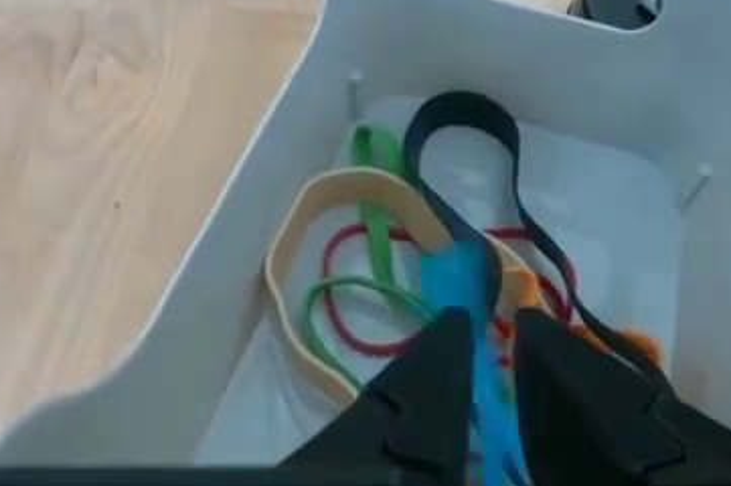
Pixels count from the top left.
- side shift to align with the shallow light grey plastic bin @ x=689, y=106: 3 inches to the right
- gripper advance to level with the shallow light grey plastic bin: 5 inches
